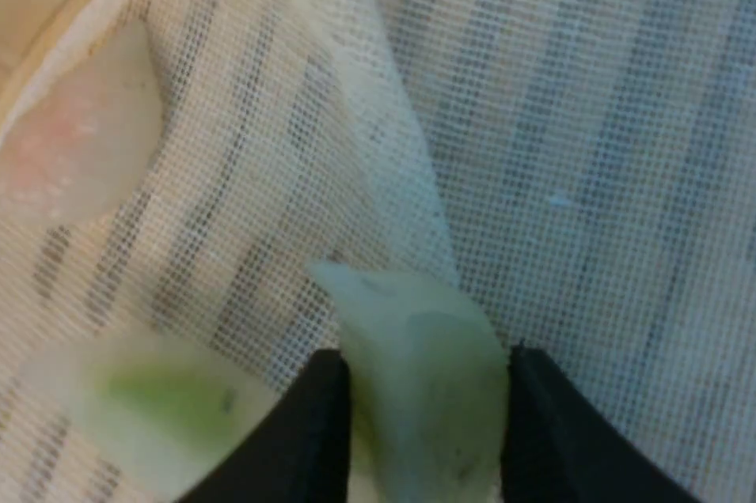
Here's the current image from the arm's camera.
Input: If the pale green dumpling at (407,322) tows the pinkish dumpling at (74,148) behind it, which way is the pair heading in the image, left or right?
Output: Right
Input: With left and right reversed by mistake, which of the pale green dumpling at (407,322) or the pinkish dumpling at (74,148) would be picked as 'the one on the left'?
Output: The pale green dumpling
